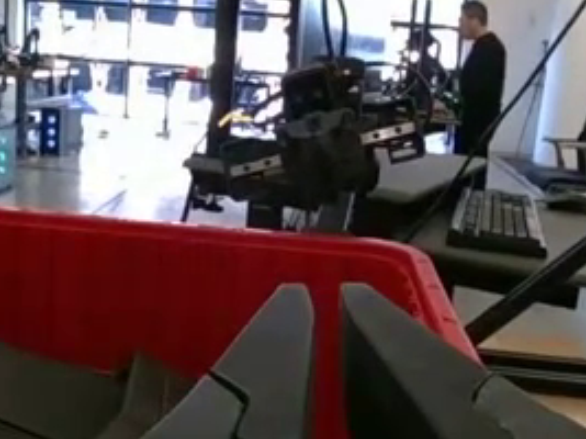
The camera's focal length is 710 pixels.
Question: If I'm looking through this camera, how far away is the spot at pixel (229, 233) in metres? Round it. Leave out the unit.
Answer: 0.6

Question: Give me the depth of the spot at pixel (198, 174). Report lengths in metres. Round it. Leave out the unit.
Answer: 1.3

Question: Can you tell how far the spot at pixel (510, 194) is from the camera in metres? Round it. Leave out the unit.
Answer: 1.5

